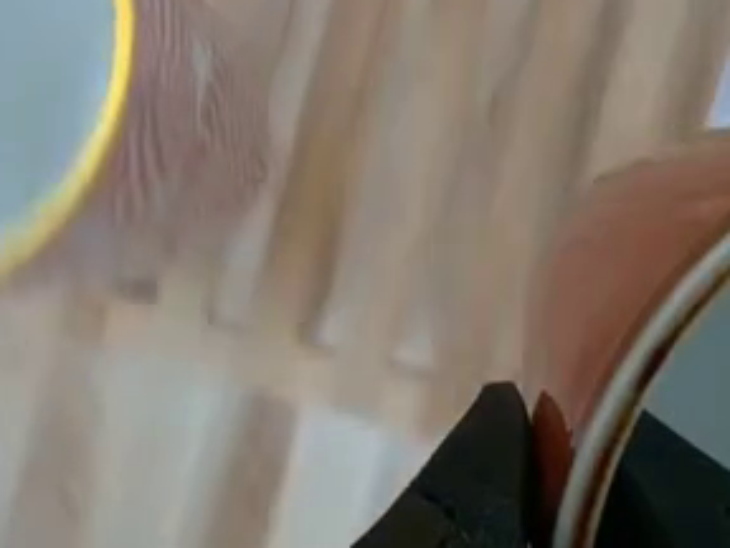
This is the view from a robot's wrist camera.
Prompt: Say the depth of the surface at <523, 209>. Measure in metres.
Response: Roughly 0.257 metres from the viewpoint.

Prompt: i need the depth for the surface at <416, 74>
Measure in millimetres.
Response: Approximately 270 millimetres.

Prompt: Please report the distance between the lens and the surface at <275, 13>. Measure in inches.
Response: It's about 11.2 inches away.

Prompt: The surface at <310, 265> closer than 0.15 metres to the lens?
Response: No.

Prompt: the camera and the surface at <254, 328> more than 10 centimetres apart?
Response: Yes.

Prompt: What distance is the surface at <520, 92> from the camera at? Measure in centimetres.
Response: Somewhere near 26.3 centimetres.

